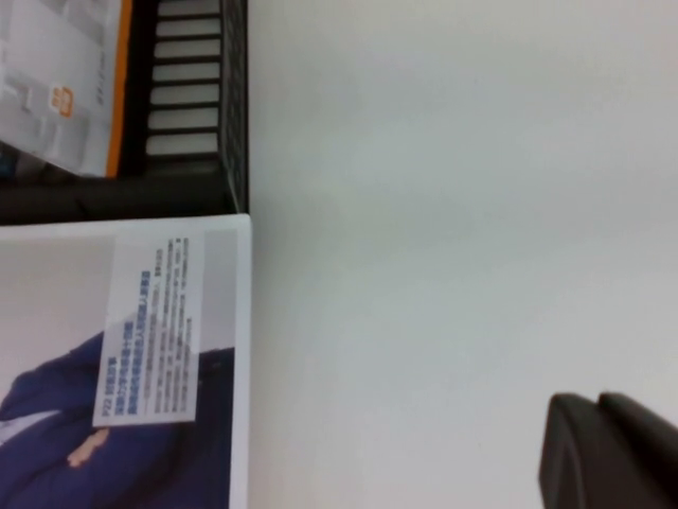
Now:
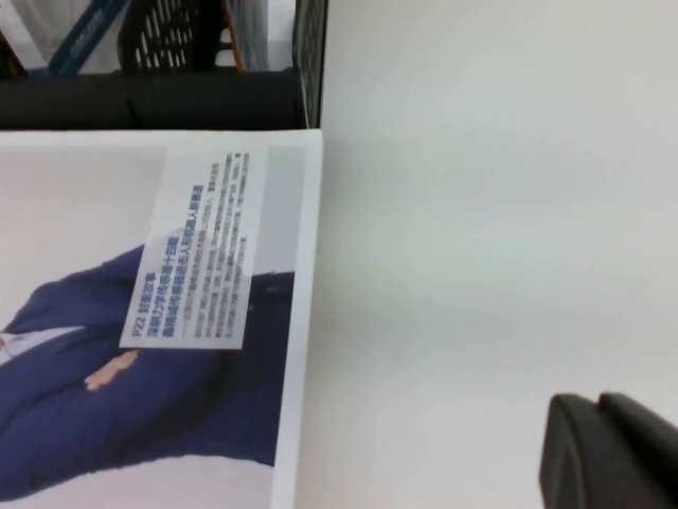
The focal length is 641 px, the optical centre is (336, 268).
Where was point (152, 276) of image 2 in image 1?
[113, 360]
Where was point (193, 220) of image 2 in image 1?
[144, 304]
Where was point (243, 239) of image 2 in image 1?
[188, 319]
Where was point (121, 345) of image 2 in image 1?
[94, 424]
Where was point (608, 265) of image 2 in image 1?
[496, 302]
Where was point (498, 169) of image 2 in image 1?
[405, 217]
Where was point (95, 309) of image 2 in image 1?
[68, 393]
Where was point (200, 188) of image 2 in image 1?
[148, 273]
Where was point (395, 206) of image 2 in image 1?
[319, 257]
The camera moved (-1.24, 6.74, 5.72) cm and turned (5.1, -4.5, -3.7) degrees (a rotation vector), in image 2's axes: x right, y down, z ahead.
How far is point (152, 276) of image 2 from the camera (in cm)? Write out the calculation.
In image 1: (113, 360)
Lens distortion: small
With the camera's turn undone = (113, 360) rotated by (-5.1, 4.5, 3.7) degrees = (158, 403)
Shift in y = 403 - 276 = 127 px
Pixels from centre = 403 - 268 = 135 px
Depth = (focal length × move down - pixels from centre × move ahead) / shift = (641 × 6.74 - 135 × 5.72) / 127 = (4320.34 - 772.2) / 127 = 3548.14 / 127 = 27.9 cm
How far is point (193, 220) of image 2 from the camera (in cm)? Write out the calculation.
In image 1: (144, 304)
Lens distortion: small
With the camera's turn undone = (144, 304) rotated by (-5.1, 4.5, 3.7) degrees = (193, 350)
Shift in y = 350 - 220 = 130 px
Pixels from centre = 350 - 268 = 82 px
Depth = (focal length × move down - pixels from centre × move ahead) / shift = (641 × 6.74 - 82 × 5.72) / 130 = (4320.34 - 469.04) / 130 = 3851.3 / 130 = 29.6 cm
